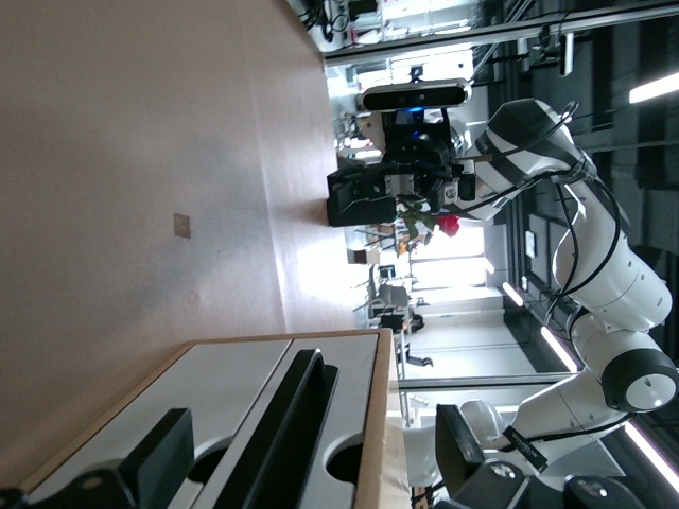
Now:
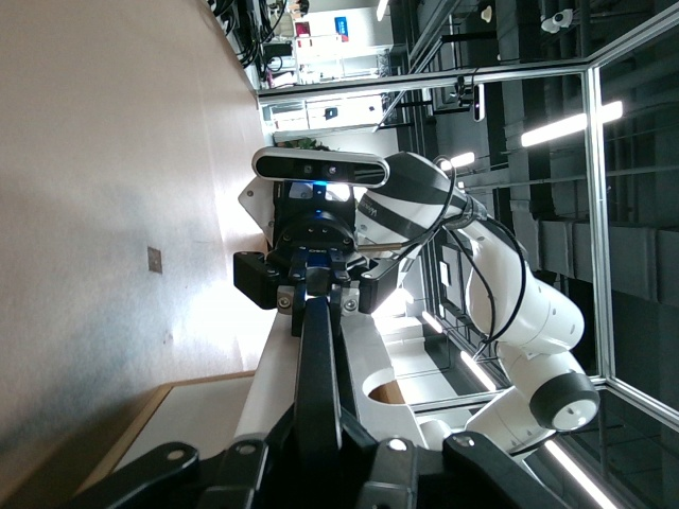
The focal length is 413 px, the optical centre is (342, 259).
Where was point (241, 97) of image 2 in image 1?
[302, 60]
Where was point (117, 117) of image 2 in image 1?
[142, 89]
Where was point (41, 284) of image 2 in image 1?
[51, 247]
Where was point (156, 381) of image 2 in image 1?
[178, 338]
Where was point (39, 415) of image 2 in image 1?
[48, 359]
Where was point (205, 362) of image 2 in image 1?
[238, 321]
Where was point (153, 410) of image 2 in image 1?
[168, 366]
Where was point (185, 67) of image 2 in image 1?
[229, 33]
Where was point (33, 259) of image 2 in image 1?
[43, 224]
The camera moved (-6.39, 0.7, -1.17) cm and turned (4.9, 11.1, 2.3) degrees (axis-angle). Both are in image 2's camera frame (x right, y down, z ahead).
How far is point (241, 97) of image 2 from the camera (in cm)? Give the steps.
Same point in image 1: (302, 60)
Lens distortion: small
With the camera's turn undone = (302, 60) rotated by (-4.9, -11.1, -2.3) degrees = (214, 98)
Shift in x = 214 - 241 = -27 px
Pixels from centre = 214 - 342 = -128 px
Depth = (focal length * move right - pixels from centre * move ahead) / shift = (413 * (-6.39) - (-128) * (-1.17)) / (-27) = (-2639.07 - 149.76) / (-27) = -2788.83 / (-27) = 103.3 cm
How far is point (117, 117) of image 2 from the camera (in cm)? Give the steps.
Same point in image 1: (142, 89)
Lens distortion: small
With the camera's turn undone = (142, 89) rotated by (-4.9, -11.1, -2.3) degrees = (33, 121)
Shift in x = 33 - 117 = -84 px
Pixels from centre = 33 - 342 = -309 px
Depth = (focal length * move right - pixels from centre * move ahead) / shift = (413 * (-6.39) - (-309) * (-1.17)) / (-84) = (-2639.07 - 361.53) / (-84) = -3000.6 / (-84) = 35.7 cm
